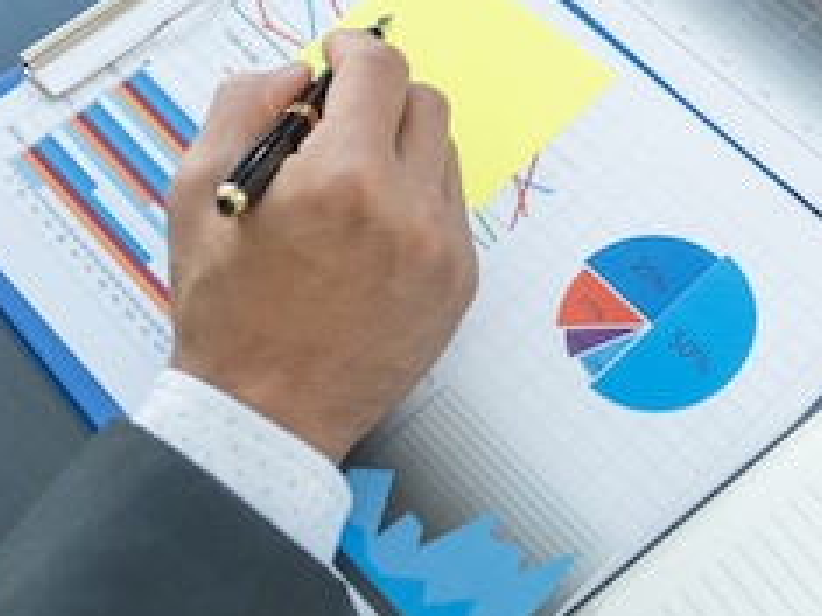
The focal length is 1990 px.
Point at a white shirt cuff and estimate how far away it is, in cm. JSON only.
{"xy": [250, 460], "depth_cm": 57.6}
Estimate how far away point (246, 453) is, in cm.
57.6
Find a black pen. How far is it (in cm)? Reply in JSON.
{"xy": [278, 145], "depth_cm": 60.9}
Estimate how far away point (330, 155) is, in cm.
59.9
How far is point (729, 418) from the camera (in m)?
0.60
